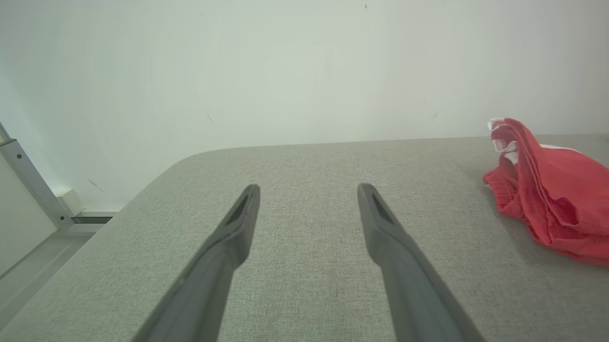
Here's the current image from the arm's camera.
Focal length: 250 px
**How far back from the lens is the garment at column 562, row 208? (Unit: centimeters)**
It's roughly 20 centimeters from the lens.

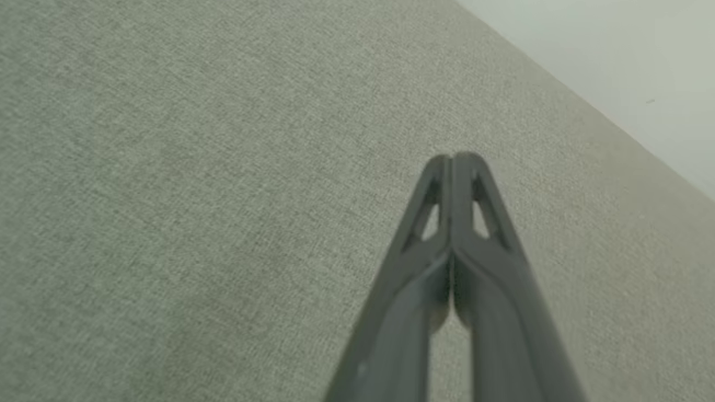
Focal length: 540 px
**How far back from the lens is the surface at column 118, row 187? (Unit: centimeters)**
It's roughly 19 centimeters from the lens.

